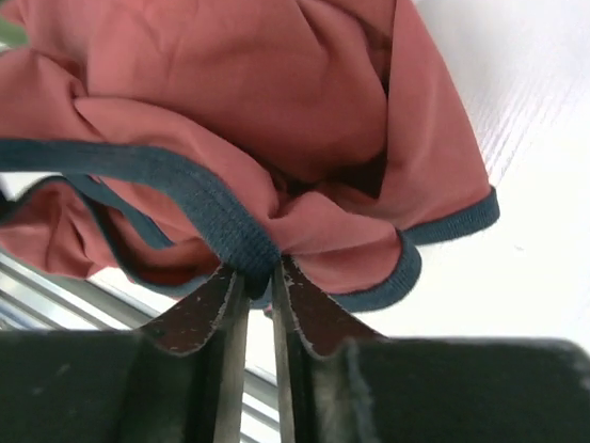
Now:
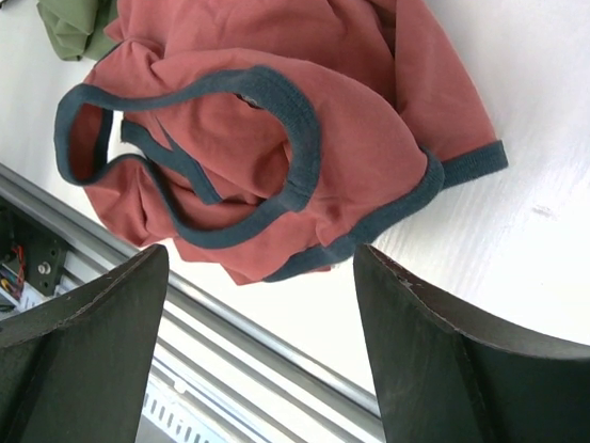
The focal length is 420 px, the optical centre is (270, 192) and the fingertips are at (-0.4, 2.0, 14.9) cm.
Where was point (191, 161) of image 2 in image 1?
[136, 212]
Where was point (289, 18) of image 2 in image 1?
[260, 50]
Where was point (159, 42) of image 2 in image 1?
[77, 54]
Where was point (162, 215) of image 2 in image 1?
[102, 245]
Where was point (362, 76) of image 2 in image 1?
[347, 120]
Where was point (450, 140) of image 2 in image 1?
[444, 199]
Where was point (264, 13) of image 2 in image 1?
[227, 42]
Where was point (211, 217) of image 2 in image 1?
[164, 255]
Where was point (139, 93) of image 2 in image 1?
[60, 133]
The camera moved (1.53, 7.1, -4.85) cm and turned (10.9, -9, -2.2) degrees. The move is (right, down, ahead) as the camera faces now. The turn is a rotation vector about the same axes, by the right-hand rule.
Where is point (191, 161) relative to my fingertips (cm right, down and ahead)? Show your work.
Same point in image 1: (136, 212)
Lens distortion: small
Corrected for the turn = (136, 212) rotated by (-10.9, 9, 2.2) degrees = (201, 288)
Parallax in y = 288 - 161 = 127 px
Pixels from centre = 288 - 192 = 96 px
Depth = (focal length * move down - pixels from centre * move ahead) / parallax = (420 * 7.1 - 96 * (-4.85)) / 127 = (2982 - (-465.6)) / 127 = 3447.6 / 127 = 27.1 cm
Right of the camera = (x - centre x) * depth / focal length = (191 - 270) * 27.1 / 420 = -5.1 cm
Down from the camera = (y - centre y) * depth / focal length = (161 - 192) * 27.1 / 420 = -2.0 cm
Offset = (right, down, depth) - fingertips = (-5.1, -2.0, 27.1) - (-0.4, 2.0, 14.9) = (-4.7, -4.0, 12.2) cm
Between the fingers? no
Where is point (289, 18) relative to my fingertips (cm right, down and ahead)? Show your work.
Same point in image 1: (260, 50)
Lens distortion: small
Corrected for the turn = (260, 50) rotated by (-10.9, 9, 2.2) degrees = (329, 135)
Parallax in y = 135 - 18 = 117 px
Pixels from centre = 135 - 192 = -57 px
Depth = (focal length * move down - pixels from centre * move ahead) / parallax = (420 * 7.1 - (-57) * (-4.85)) / 117 = (2982 - 276.45) / 117 = 2705.55 / 117 = 23.1 cm
Right of the camera = (x - centre x) * depth / focal length = (289 - 270) * 23.1 / 420 = 1.0 cm
Down from the camera = (y - centre y) * depth / focal length = (18 - 192) * 23.1 / 420 = -9.6 cm
Offset = (right, down, depth) - fingertips = (1.0, -9.6, 23.1) - (-0.4, 2.0, 14.9) = (1.4, -11.6, 8.2) cm
Between the fingers? no
